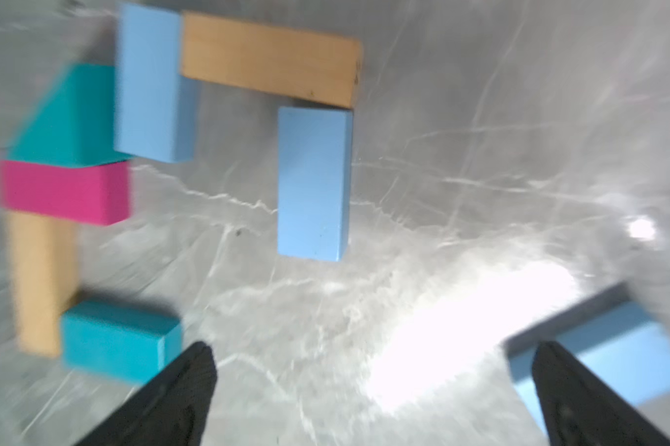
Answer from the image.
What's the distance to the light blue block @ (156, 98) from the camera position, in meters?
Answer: Around 0.143m.
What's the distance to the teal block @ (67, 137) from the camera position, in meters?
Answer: Around 0.138m.
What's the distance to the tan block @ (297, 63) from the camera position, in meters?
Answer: Around 0.132m.
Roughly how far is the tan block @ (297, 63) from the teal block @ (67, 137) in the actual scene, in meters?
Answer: Just about 0.101m.
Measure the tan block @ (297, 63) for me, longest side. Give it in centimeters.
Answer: About 7.5cm, I think.
